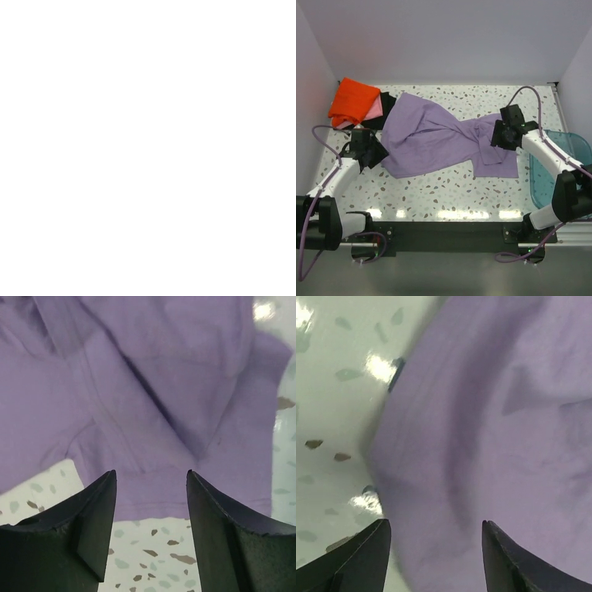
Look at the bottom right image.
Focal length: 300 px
Query: Would moving the gripper 39 mm in its pointing direction leave it still before the shirt at pixel 547,427? (Y/N)
Result: Y
Query: For alignment with the shirt at pixel 547,427, would you move the gripper left or right?
Result: right
